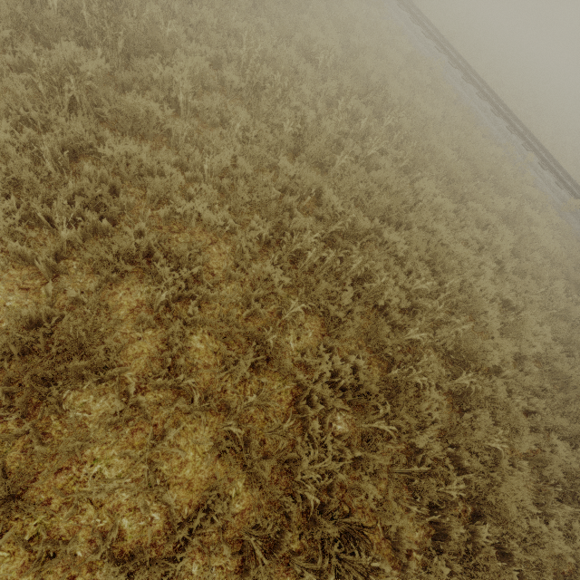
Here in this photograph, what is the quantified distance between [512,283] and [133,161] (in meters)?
8.54

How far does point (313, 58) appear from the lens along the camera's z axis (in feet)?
26.0

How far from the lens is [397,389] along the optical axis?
4355 millimetres

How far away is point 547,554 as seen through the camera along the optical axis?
3709 millimetres

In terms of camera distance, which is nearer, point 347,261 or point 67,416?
point 67,416

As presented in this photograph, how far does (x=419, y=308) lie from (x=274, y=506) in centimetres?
399

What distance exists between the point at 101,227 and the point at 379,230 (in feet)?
15.9

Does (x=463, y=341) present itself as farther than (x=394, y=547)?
Yes

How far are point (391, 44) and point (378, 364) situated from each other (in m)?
14.5

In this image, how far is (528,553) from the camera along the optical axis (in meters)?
3.89

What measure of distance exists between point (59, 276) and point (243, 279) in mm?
2158

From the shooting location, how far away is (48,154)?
11.7ft

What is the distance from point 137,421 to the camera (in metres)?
2.85

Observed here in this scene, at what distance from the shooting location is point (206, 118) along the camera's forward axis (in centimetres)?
542

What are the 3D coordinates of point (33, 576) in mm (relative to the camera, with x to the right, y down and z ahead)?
(-1981, 2220, 2244)

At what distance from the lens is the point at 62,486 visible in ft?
8.29

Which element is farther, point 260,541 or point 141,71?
point 141,71

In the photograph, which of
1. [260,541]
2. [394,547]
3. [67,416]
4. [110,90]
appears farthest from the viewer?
[110,90]

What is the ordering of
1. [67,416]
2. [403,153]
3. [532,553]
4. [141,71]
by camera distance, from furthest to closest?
[403,153], [141,71], [532,553], [67,416]

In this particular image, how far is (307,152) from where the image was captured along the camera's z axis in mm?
5926

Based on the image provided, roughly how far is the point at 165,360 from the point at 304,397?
183 centimetres

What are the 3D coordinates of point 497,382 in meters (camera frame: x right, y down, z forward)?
(3.72, 1.66, 5.19)

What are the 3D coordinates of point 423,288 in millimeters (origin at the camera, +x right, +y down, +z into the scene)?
(2505, -25, 5434)
